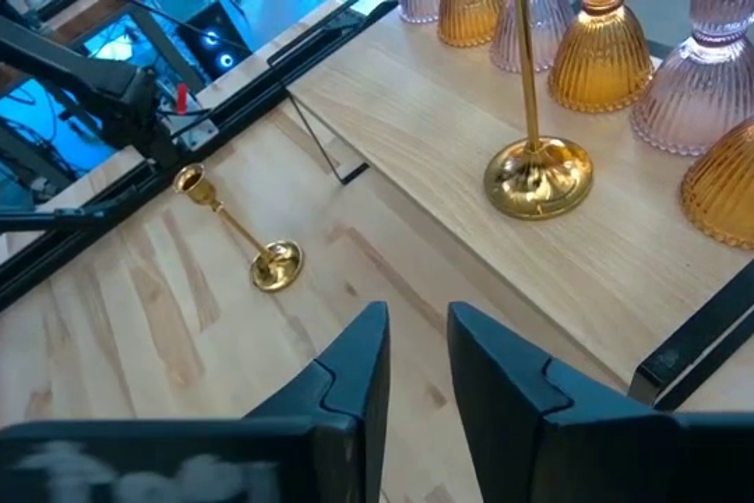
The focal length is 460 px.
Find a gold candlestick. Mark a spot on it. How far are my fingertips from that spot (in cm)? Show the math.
Where the fingertips would meet: pixel (429, 326), depth ~ 10.9 cm
Gold candlestick: pixel (277, 266), depth ~ 51.2 cm
Forward = object depth - fingertip depth = 51.2 - 10.9 = 40.3 cm
Right of the fingertips ~ -13.2 cm
Down from the fingertips ~ 0.1 cm
Distance = sqrt(forward**2 + right**2 + down**2) = sqrt(40.3**2 + (-13.2)**2 + 0.1**2) = 42.4 cm
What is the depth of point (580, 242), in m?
0.262
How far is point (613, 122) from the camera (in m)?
0.301
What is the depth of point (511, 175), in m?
0.288
